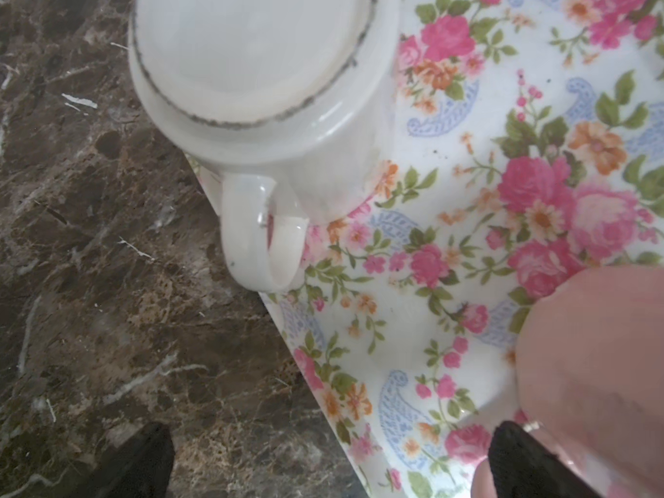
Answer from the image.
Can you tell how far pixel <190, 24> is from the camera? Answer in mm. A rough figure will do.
92 millimeters.

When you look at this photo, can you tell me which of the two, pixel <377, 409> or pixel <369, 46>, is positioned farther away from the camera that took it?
Pixel <377, 409>.

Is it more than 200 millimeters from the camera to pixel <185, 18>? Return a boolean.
False

